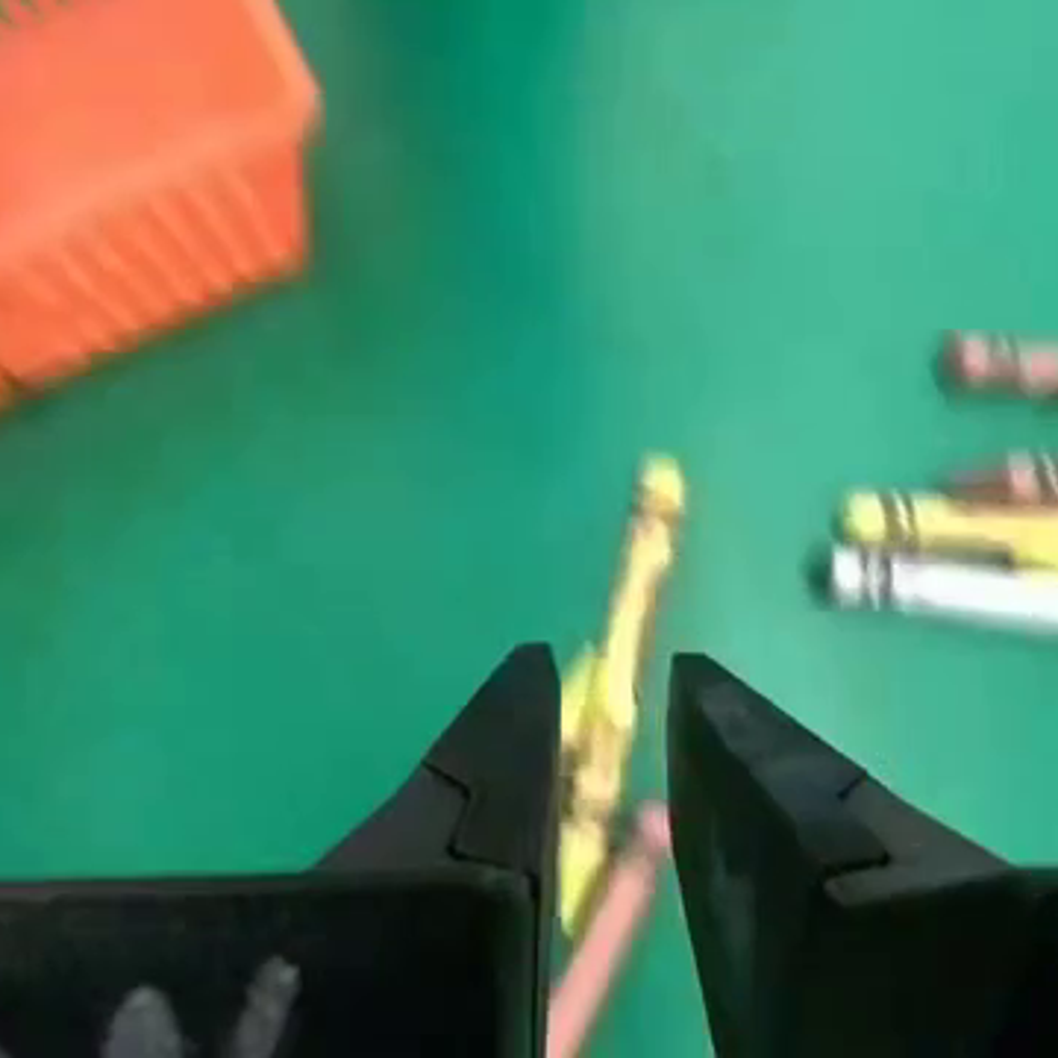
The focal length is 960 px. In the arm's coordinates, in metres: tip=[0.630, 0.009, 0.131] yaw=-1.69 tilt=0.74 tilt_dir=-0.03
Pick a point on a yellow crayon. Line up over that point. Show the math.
Yellow crayon: at (609, 706)
Going straight down, the gripper lands at: (614, 782)
Error right in the picture ≈ -0.001 m
Error up in the picture ≈ 0.014 m
Picture right, in the arm's axes = (cos(yaw), sin(yaw)) = (cos(-1.69), sin(-1.69)) = (-0.119, -0.993)
Picture up, in the arm's axes = (-sin(yaw), cos(yaw)) = (0.993, -0.119)
Move = error right × picture right + error up × picture up = -0.001 × (-0.119, -0.993) + 0.014 × (0.993, -0.119) = (0.014, -0.001) m
New position = tip + move = (0.630, 0.009) + (0.014, -0.001) = (0.644, 0.008) m
Distance to move = √(0.014² + (-0.001)²) = 0.014 m
Lined up to begin with (within 0.02 m)? 0.014 < 0.02, so yes
